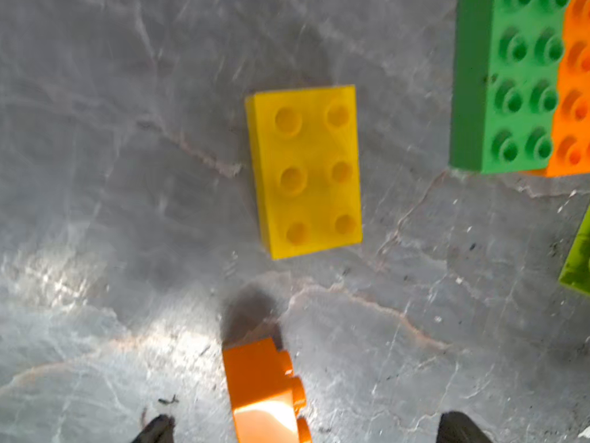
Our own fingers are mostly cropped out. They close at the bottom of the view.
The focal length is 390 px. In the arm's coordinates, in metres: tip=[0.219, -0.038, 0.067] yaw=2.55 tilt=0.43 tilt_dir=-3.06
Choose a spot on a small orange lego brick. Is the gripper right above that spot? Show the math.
Small orange lego brick: at (267, 392)
Going straight down, the gripper lands at: (263, 338)
Offset right in the picture ≈ -0.003 m
Offset up in the picture ≈ -0.006 m
Picture right, in the arm's axes = (cos(yaw), sin(yaw)) = (cos(2.55), sin(2.55)) = (-0.830, 0.558)
Picture up, in the arm's axes = (-sin(yaw), cos(yaw)) = (-0.558, -0.830)
Move = offset right × picture right + offset up × picture up = -0.003 × (-0.830, 0.558) + (-0.006) × (-0.558, -0.830) = (0.006, 0.003) m
New position = tip + move = (0.219, -0.038) + (0.006, 0.003) = (0.225, -0.035) m
Length of the move = √(0.006² + 0.003²) = 0.007 m
Lined up (within 0.02 m)? 0.007 < 0.02, so yes
